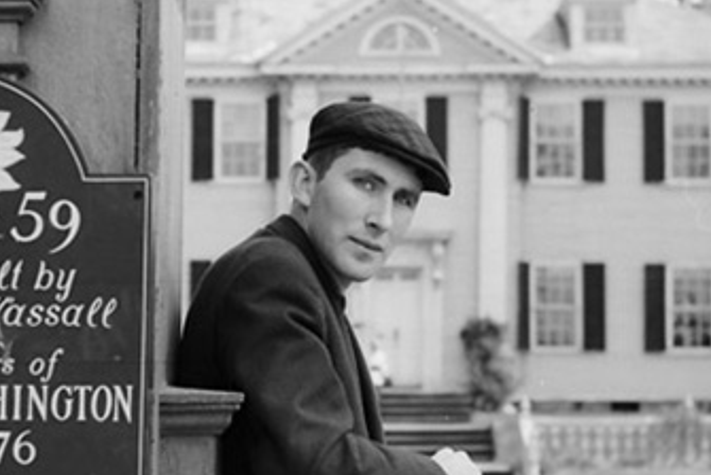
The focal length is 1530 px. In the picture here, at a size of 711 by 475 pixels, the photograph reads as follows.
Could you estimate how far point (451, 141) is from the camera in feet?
94.2

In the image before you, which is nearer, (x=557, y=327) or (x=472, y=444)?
(x=472, y=444)

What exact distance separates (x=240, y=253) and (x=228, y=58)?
26442 millimetres

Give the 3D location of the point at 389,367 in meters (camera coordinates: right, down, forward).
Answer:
(0.64, 2.44, 28.56)

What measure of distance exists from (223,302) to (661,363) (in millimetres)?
26444

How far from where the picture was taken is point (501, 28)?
31.2 meters

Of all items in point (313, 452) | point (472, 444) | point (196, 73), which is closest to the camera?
point (313, 452)

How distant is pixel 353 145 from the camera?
287 centimetres

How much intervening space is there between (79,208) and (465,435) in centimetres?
2212

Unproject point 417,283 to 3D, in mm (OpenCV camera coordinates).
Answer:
(1164, 865, 28973)

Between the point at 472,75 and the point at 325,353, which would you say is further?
the point at 472,75

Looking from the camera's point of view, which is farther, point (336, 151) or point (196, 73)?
point (196, 73)

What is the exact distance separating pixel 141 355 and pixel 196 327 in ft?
1.06

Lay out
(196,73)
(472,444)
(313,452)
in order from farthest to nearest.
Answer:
(196,73) > (472,444) > (313,452)

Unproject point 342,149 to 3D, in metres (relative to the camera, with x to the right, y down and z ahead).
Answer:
(-0.02, -0.17, 2.88)

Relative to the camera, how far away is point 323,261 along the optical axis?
9.56 feet

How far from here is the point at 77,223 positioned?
8.52 feet

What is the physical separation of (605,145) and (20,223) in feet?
88.0

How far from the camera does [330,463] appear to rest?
2.56 meters

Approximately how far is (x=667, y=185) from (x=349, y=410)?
88.3 feet

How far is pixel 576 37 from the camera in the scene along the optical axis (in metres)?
29.8

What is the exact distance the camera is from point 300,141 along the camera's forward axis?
28640 mm

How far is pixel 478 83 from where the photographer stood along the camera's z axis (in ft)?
94.6
